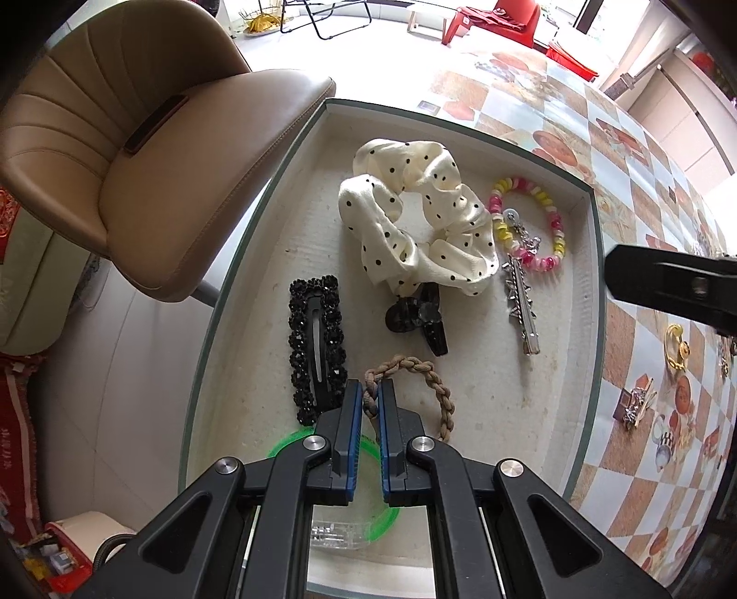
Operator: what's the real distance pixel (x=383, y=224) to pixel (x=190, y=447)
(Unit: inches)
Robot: 5 inches or so.
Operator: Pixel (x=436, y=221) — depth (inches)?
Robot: That's 5 inches.
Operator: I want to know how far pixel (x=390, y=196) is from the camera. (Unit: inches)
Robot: About 5 inches from the camera.
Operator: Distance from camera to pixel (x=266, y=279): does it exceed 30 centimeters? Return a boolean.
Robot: false
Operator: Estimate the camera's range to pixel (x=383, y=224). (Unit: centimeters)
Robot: Looks like 11 centimeters.
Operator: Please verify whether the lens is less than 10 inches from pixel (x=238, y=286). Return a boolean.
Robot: true
